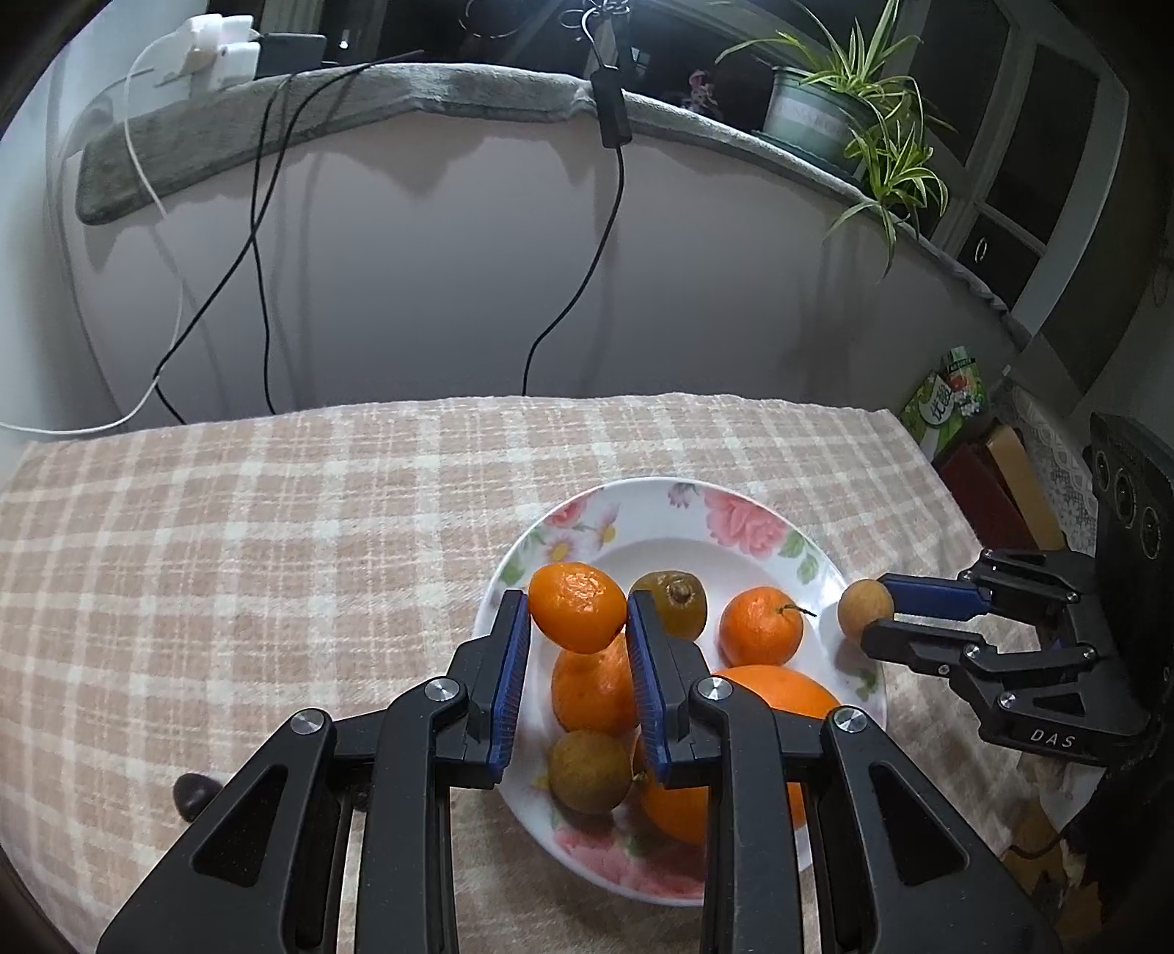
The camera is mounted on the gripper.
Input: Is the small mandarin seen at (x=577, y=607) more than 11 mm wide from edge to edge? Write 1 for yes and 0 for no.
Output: 1
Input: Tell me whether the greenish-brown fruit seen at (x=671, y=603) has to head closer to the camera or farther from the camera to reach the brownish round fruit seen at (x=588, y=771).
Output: closer
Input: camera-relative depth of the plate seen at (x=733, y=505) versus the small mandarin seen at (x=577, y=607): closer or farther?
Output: farther
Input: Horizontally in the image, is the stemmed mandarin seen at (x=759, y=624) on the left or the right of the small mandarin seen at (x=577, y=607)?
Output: right
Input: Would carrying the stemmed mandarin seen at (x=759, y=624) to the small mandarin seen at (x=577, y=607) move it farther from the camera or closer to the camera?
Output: closer
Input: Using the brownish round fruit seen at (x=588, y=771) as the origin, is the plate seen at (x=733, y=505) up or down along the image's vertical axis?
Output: up
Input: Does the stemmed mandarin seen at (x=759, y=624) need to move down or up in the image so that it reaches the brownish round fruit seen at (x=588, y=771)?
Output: down
